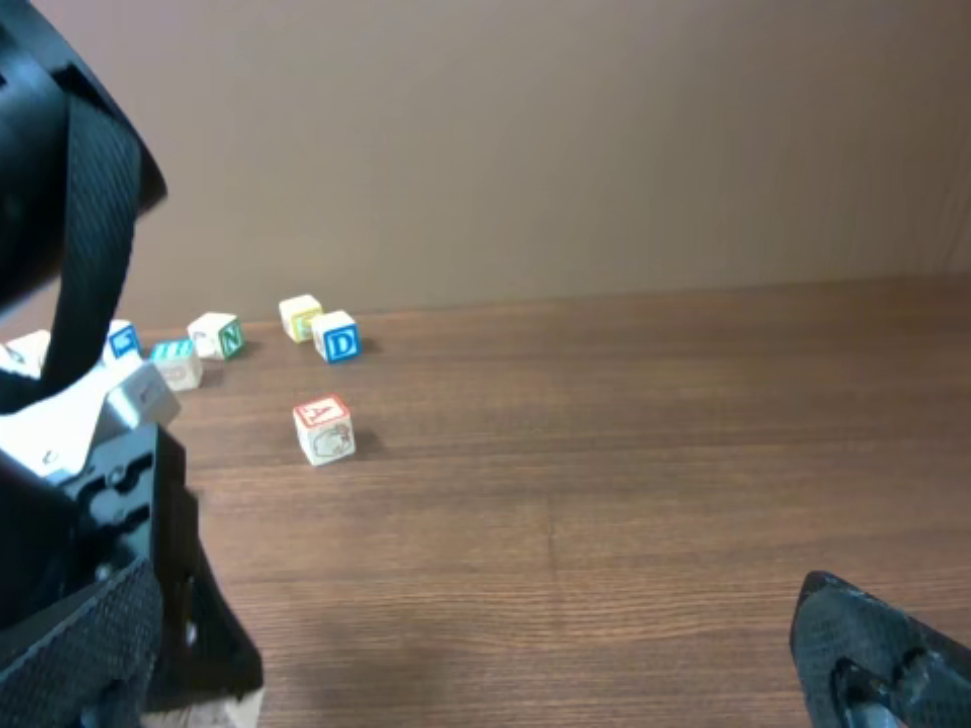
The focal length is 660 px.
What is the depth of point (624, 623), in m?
0.308
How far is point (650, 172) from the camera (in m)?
0.590
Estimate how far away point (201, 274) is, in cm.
61.3
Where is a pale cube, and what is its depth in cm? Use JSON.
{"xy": [324, 421], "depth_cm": 41.9}
